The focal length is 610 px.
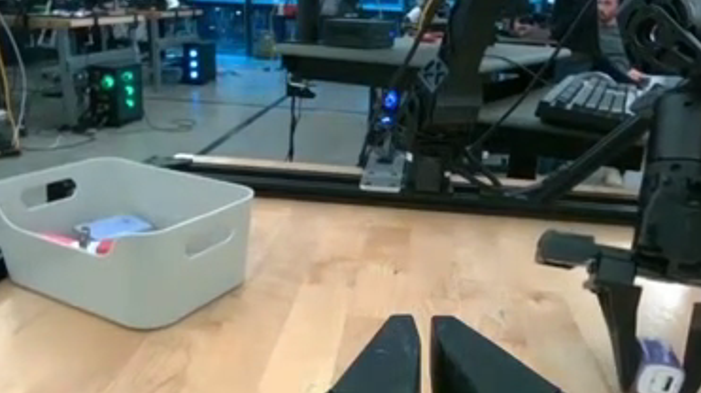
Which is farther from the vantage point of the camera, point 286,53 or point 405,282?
point 286,53

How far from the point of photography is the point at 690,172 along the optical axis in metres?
0.38

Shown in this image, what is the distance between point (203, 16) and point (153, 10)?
0.57 m

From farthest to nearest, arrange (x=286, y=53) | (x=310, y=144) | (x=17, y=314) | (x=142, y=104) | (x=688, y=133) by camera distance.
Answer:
(x=142, y=104), (x=310, y=144), (x=286, y=53), (x=17, y=314), (x=688, y=133)

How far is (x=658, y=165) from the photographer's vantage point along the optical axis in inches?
15.84

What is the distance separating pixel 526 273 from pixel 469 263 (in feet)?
0.18

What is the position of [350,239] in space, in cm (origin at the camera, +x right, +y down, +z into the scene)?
(0.1, 4.6, 65.4)

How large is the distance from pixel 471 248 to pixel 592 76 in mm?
697

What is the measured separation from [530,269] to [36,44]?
388.6 centimetres

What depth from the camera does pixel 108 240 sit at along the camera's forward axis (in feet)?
1.69

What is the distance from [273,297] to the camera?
523mm

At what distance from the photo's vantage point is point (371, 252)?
2.044ft

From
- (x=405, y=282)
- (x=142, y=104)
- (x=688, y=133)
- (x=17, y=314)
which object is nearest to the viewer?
(x=688, y=133)

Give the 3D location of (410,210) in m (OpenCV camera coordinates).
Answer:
(0.075, 0.018, 0.751)

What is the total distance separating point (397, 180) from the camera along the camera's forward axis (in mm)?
791

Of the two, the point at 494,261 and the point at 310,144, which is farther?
the point at 310,144

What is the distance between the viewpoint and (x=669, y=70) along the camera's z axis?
15.76 inches

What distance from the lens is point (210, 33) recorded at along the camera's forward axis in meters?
4.47

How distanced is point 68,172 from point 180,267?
0.659 feet

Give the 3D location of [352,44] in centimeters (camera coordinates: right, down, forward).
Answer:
(0.5, -30.0, 123.1)

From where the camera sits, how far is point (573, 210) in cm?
74.2

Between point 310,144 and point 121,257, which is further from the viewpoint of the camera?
point 310,144

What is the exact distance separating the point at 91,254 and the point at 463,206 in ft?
1.47
